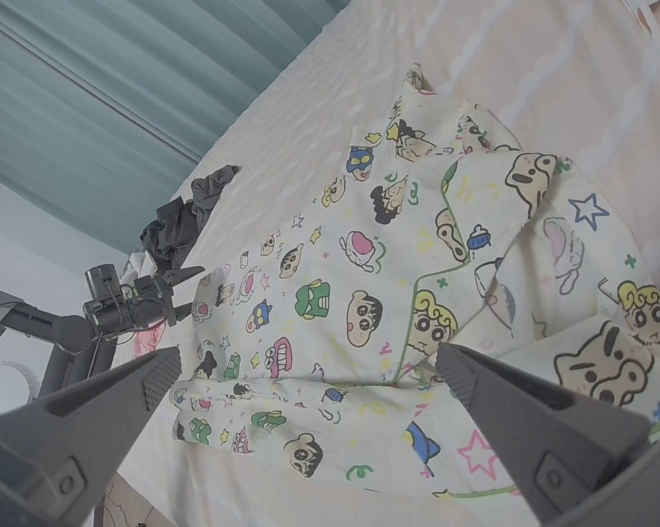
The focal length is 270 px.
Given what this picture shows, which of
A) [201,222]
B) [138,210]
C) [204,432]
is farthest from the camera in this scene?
[138,210]

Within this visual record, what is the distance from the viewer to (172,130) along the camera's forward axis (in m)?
1.387

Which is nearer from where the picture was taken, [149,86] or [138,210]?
[149,86]

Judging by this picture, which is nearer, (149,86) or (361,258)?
(361,258)

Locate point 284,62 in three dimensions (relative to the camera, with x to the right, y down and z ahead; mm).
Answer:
(-218, -1036, 1158)

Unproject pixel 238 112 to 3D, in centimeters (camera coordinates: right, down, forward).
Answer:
(-52.5, -86.8, 136.2)

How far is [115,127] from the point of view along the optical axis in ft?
4.199

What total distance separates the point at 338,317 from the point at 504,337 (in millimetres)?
148

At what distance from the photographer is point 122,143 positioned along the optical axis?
139.2 centimetres

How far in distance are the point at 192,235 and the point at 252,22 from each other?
110.8 cm

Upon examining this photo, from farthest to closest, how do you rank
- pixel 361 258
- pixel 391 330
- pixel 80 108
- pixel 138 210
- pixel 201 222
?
pixel 138 210, pixel 80 108, pixel 201 222, pixel 361 258, pixel 391 330

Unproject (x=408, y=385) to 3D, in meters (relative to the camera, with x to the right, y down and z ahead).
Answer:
(0.059, 0.092, 0.199)

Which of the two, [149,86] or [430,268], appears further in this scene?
[149,86]

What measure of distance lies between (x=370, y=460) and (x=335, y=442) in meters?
0.038

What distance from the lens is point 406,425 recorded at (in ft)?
0.531

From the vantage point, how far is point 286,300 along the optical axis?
13.01 inches

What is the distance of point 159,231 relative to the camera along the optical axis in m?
0.722

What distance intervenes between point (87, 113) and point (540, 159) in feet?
7.022

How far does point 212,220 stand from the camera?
0.717m

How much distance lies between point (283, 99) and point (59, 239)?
2.681 metres

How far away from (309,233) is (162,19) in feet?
4.829

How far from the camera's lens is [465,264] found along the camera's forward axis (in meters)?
0.201

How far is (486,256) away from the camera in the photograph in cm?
18.4
